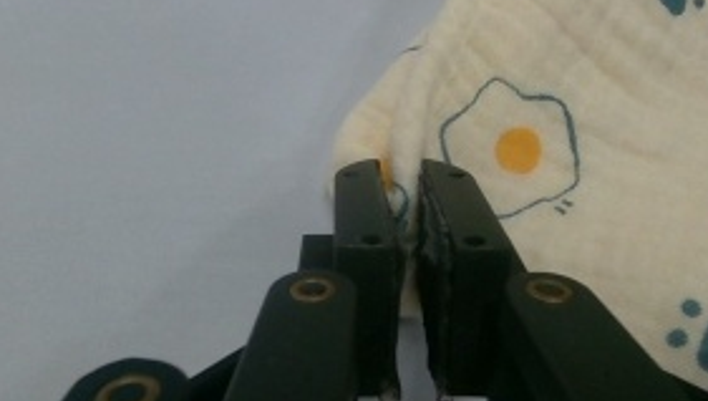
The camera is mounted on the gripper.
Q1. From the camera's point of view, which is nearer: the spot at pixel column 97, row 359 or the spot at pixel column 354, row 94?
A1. Going with the spot at pixel column 97, row 359.

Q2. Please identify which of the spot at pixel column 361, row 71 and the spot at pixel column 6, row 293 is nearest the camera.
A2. Should be the spot at pixel column 6, row 293.

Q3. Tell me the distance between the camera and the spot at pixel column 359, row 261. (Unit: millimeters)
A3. Close to 83 millimetres.

